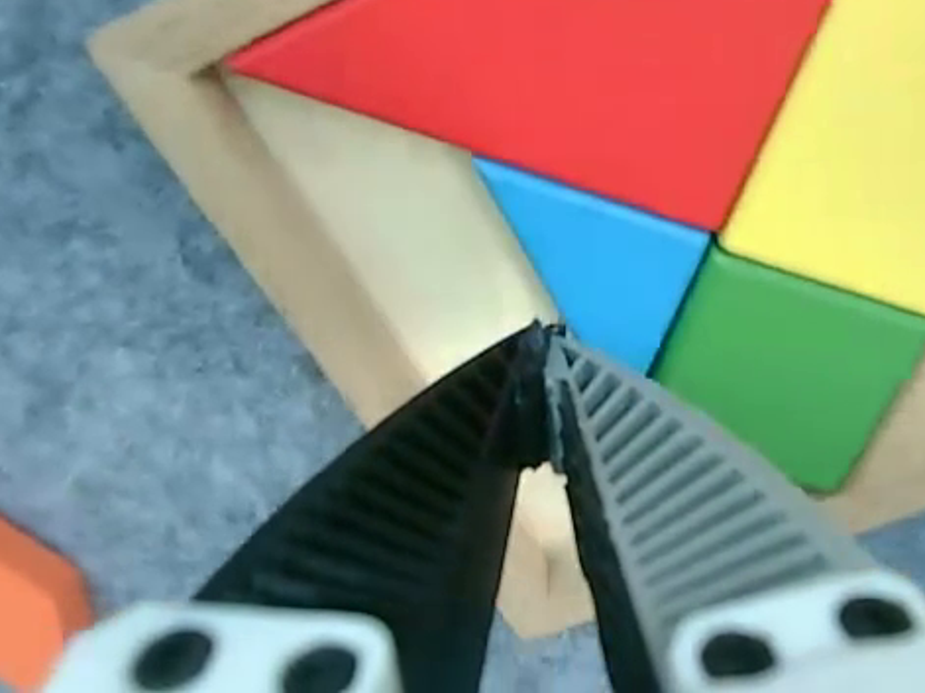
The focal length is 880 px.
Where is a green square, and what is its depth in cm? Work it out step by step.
Location: (794, 364)
Edge pixels: (680, 310), (886, 413)
Size in pixels = sqrt((886 - 680)^2 + (413 - 310)^2) = 230 px
True size ≈ 3.5 cm
Distance = focal length * true size / size in pixels = 880 * 3.5 / 230 = 13.4 cm
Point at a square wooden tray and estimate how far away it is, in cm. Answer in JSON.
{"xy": [156, 46], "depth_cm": 11.3}
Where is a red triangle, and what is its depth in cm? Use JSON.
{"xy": [637, 46], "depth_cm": 11.0}
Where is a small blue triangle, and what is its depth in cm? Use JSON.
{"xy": [598, 266], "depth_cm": 12.4}
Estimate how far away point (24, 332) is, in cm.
14.3
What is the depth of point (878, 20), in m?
0.107
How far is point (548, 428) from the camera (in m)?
0.121
